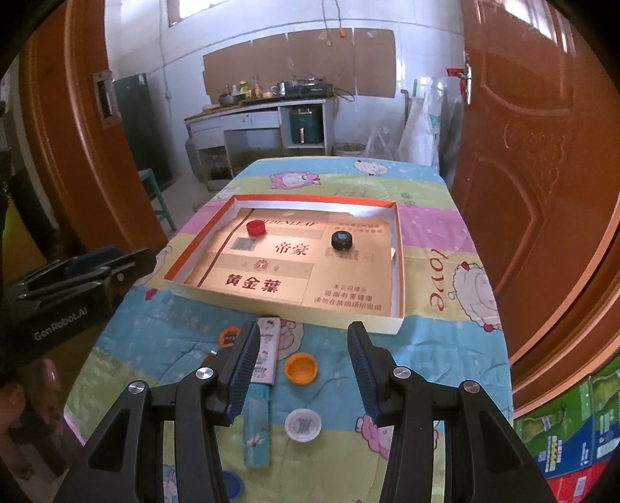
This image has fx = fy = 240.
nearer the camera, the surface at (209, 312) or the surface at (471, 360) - The surface at (471, 360)
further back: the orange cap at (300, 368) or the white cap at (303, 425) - The orange cap
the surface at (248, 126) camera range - 61 inches
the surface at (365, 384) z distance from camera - 3 inches
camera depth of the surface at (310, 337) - 10 inches
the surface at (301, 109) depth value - 59 inches
